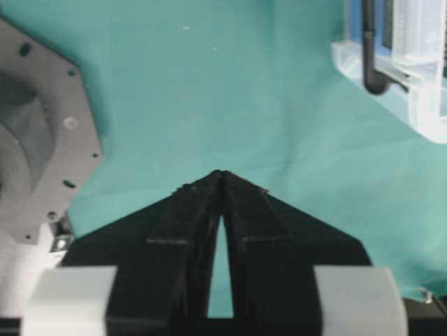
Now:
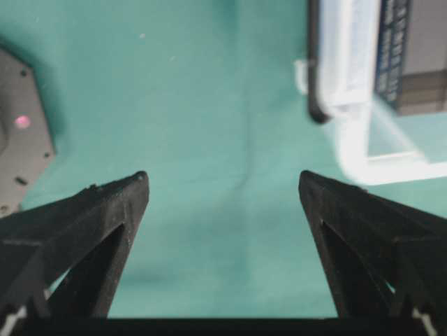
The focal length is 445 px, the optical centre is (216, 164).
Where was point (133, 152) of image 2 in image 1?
[178, 146]
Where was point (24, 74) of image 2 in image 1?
[71, 74]
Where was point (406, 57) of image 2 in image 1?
out of view
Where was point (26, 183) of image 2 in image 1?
[74, 186]
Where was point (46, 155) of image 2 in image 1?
[94, 156]
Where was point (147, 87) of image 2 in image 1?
[191, 78]
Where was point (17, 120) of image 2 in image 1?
[65, 121]
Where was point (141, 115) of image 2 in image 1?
[185, 108]
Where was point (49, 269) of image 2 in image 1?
on the gripper
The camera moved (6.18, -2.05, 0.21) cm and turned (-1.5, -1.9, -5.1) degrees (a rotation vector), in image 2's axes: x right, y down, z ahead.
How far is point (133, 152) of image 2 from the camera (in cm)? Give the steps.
Match in image 1: (178, 146)
Lens distortion: small
With the camera's turn undone = (178, 146) rotated by (1.5, 1.9, 5.1) degrees = (195, 132)
Disparity in x = 195 - 133 = 62 px
Pixels from centre = 195 - 216 = -21 px
Depth = (focal length * move right - pixels from centre * move ahead) / disparity = (445 * 6.18 - (-21) * 0.21) / 62 = (2750.1 - (-4.41)) / 62 = 2754.51 / 62 = 44.4 cm
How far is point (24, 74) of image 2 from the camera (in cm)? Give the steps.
Match in image 1: (71, 74)
Lens distortion: small
With the camera's turn undone = (71, 74) rotated by (1.5, 1.9, 5.1) degrees = (95, 51)
Disparity in x = 95 - 24 = 71 px
Pixels from centre = 95 - 216 = -121 px
Depth = (focal length * move right - pixels from centre * move ahead) / disparity = (445 * 6.18 - (-121) * 0.21) / 71 = (2750.1 - (-25.41)) / 71 = 2775.51 / 71 = 39.1 cm
